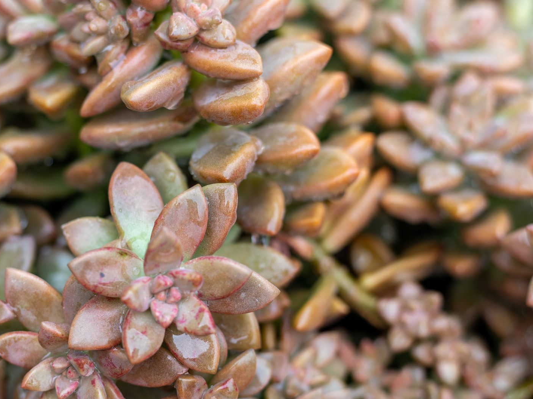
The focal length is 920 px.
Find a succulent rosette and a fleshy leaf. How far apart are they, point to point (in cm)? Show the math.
Succulent rosette: pixel (160, 272), depth ≈ 22.9 cm
Fleshy leaf: pixel (134, 205), depth ≈ 24.0 cm
Difference in the image plane ≈ 1.9 cm
Depth difference = 24.0 − 22.9 = 1.1 cm
Distance = √(difference in the image plane² + depth difference²) = √(1.9² + 1.1²) = 2.2 cm
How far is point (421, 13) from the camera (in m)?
0.312
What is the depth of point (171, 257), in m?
0.224
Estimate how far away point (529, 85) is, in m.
0.317
